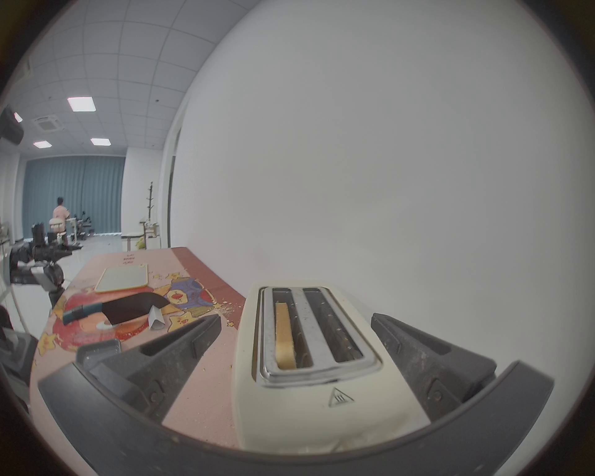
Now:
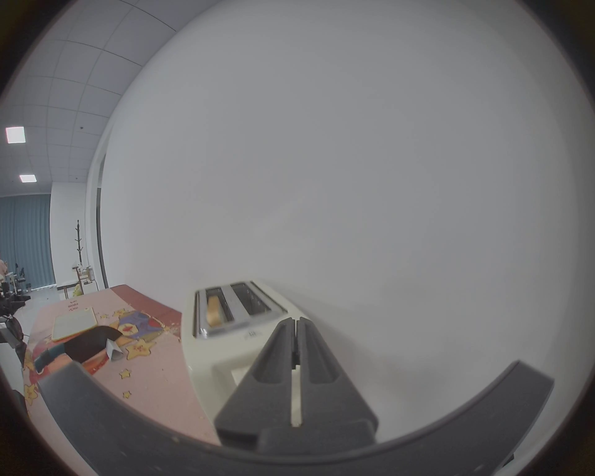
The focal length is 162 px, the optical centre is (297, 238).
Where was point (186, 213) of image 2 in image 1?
[262, 190]
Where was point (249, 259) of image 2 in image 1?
[331, 260]
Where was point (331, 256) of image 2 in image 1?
[439, 284]
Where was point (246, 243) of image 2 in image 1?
[332, 240]
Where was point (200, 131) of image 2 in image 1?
[288, 102]
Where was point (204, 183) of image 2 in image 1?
[289, 160]
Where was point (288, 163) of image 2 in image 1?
[406, 150]
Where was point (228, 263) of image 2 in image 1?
[303, 258]
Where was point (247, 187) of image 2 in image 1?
[346, 173]
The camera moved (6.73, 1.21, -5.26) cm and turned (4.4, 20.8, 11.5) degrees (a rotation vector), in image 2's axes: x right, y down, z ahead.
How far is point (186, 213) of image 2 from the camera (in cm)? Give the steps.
Match in image 1: (262, 190)
Lens distortion: too large to triangulate
Depth by eye ≈ 38.7 cm
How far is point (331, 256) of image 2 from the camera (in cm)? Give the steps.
Match in image 1: (439, 284)
Lens distortion: too large to triangulate
Depth by eye ≈ 26.7 cm
